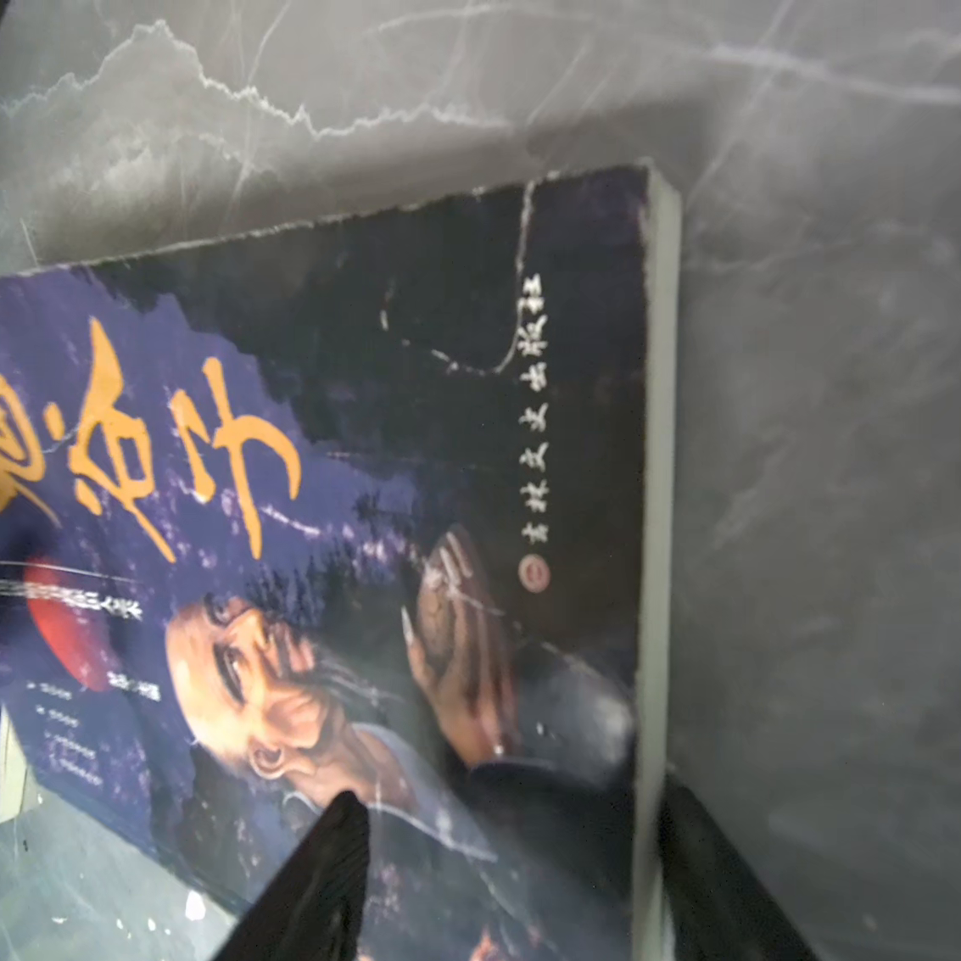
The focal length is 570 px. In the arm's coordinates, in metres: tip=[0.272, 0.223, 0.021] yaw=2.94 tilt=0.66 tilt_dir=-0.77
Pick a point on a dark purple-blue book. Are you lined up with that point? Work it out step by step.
Dark purple-blue book: pixel (287, 472)
Going straight down, the gripper lands at: (500, 818)
Error right in the image ≈ -0.037 m
Error up in the image ≈ 0.053 m
Image right, in the arm's axes = (cos(yaw), sin(yaw)) = (cos(2.94), sin(2.94)) = (-0.980, 0.200)
Image up, in the arm's axes = (-sin(yaw), cos(yaw)) = (-0.200, -0.980)
Move = error right × image right + error up × image up = -0.037 × (-0.980, 0.200) + 0.053 × (-0.200, -0.980) = (0.026, -0.059) m
Target = tip + move = (0.272, 0.223) + (0.026, -0.059) = (0.298, 0.164) m
Length of the move = √(0.026² + (-0.059)²) = 0.064 m
Lined up (within 0.02 m)? 0.064 ≥ 0.02, so no
